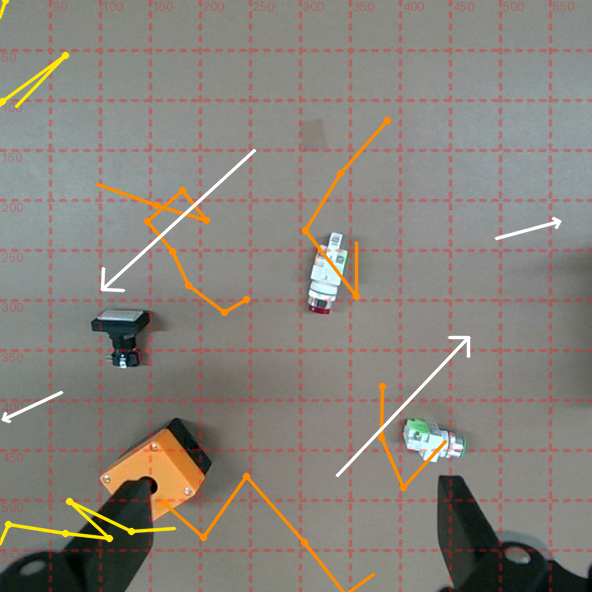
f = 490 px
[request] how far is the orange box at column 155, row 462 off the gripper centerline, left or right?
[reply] Left 16.4 centimeters.
